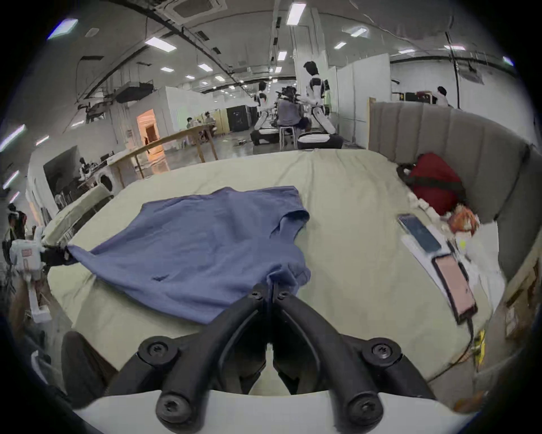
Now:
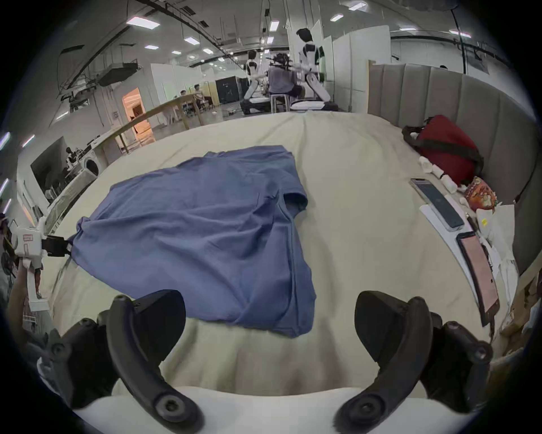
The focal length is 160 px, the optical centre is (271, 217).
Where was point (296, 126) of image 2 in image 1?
[305, 168]
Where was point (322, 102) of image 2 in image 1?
[327, 135]
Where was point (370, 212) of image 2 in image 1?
[360, 244]
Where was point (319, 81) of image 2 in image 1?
[324, 114]
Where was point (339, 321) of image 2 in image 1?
[336, 314]
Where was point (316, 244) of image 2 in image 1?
[321, 267]
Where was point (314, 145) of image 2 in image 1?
[320, 189]
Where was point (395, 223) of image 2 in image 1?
[379, 252]
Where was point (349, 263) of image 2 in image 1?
[343, 279]
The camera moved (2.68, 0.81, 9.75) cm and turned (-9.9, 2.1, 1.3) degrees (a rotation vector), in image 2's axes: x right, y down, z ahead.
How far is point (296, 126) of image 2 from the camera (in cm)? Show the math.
Same point in image 1: (305, 168)
Lens distortion: too large to triangulate
Depth by eye ≈ 52.5 cm
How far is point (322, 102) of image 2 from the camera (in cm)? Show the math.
Same point in image 1: (327, 135)
Lens distortion: too large to triangulate
Depth by eye ≈ 179.6 cm
